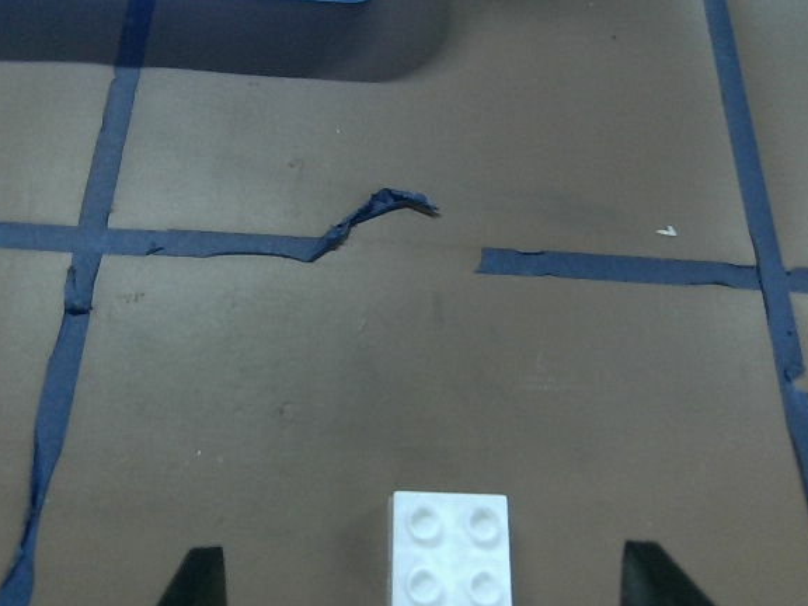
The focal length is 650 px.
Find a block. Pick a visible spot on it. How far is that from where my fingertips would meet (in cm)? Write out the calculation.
Where the fingertips would meet: at (419, 560), depth ≈ 16.0 cm
Block: at (448, 563), depth ≈ 17.4 cm
Ahead = object depth - fingertip depth = 17.4 - 16.0 = 1.4 cm
Right of the fingertips ≈ 0.9 cm
Down from the fingertips ≈ 0.6 cm
Total distance = sqrt(ahead^2 + right^2 + down^2) = sqrt(1.4^2 + 0.9^2 + 0.6^2) = 1.8 cm
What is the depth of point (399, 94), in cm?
25.2
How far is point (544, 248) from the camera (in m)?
0.232
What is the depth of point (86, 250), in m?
0.223
